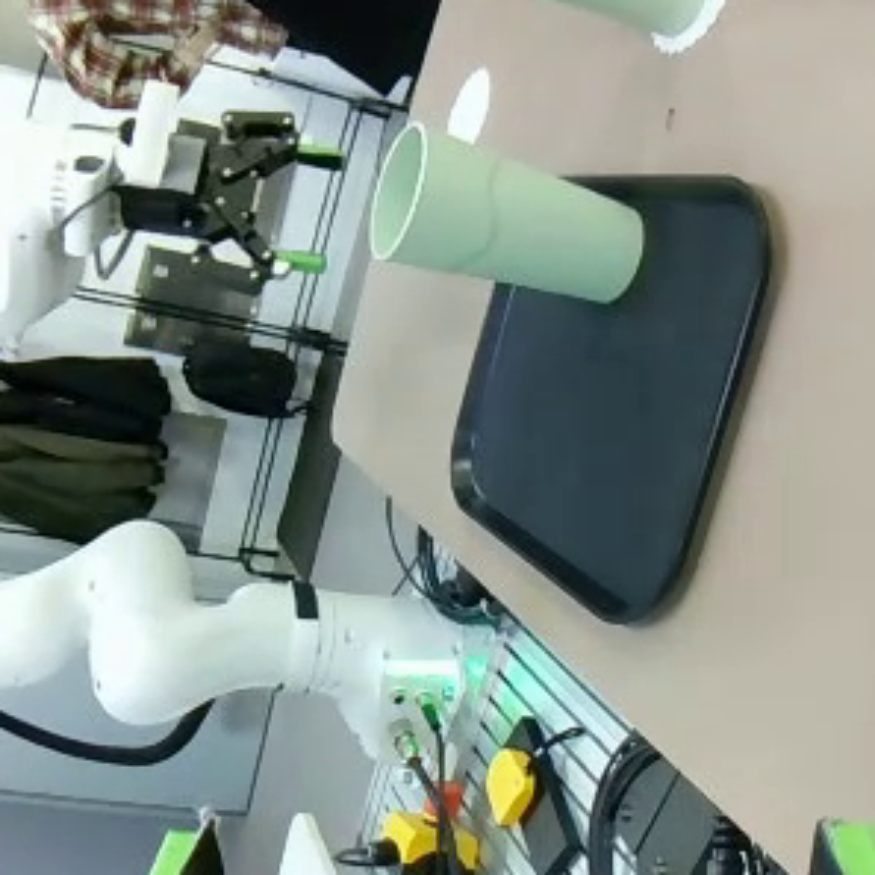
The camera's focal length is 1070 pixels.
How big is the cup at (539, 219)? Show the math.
True size: about 17.3 cm
Edges: (379, 187), (644, 240)
Size in the image = sqrt((644 - 379)^2 + (240 - 187)^2) = 270 px
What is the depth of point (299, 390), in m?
4.379
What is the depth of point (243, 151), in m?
0.763
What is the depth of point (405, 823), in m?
1.065
